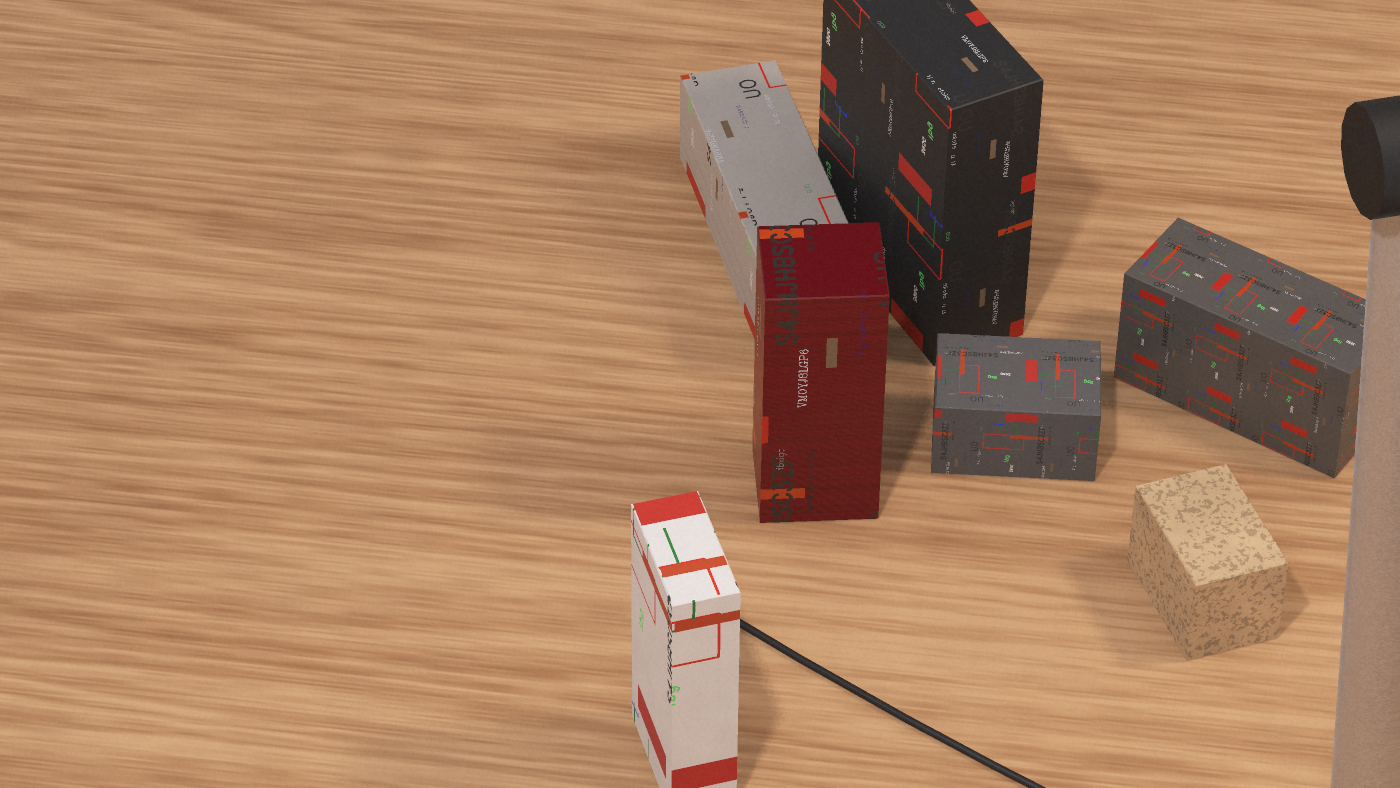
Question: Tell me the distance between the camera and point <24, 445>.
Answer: Approx. 2.56 m.

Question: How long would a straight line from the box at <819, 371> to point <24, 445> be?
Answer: Approx. 0.51 m.

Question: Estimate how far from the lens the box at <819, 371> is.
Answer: Approx. 2.43 m.

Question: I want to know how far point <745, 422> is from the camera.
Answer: Approx. 2.58 m.

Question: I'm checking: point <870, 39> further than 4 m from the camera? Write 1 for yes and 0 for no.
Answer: 0

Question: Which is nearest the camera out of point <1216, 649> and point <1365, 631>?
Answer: Point <1365, 631>.

